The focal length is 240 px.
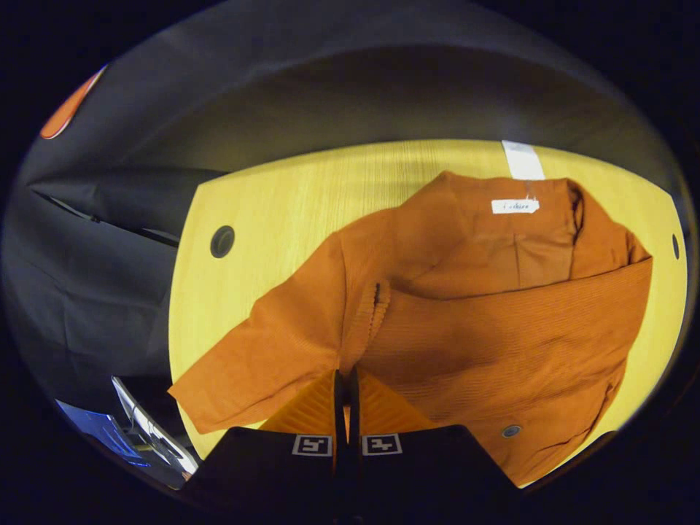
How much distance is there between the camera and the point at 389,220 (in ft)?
0.77

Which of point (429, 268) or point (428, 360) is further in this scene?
point (429, 268)

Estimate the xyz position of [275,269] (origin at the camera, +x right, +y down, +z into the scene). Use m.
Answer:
(-0.091, 0.009, 0.277)

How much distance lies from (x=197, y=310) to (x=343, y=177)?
31.5 cm

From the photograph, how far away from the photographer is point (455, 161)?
0.25 m

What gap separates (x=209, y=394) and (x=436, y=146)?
51.6cm

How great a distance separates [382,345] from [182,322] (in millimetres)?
338

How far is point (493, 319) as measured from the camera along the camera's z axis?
0.586ft

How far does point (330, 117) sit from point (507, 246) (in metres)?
0.25

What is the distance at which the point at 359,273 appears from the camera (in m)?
0.23

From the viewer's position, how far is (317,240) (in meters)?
0.27

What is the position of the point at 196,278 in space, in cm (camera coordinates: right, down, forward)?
(-24.9, 2.7, 32.0)

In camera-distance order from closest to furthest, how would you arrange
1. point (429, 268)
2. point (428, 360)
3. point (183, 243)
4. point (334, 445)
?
point (334, 445), point (428, 360), point (429, 268), point (183, 243)

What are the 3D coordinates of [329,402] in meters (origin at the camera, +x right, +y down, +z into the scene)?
(-0.010, 0.081, 0.099)

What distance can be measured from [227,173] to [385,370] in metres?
0.43

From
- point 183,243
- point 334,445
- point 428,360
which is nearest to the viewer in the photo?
point 334,445

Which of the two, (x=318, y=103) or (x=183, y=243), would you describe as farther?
(x=183, y=243)

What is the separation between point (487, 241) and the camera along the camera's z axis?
0.677 feet

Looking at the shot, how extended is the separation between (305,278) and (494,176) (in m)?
0.26

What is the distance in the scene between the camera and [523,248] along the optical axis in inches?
7.59

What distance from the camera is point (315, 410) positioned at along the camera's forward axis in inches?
3.55

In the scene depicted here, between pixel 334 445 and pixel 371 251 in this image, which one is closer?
pixel 334 445

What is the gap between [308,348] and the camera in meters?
0.23
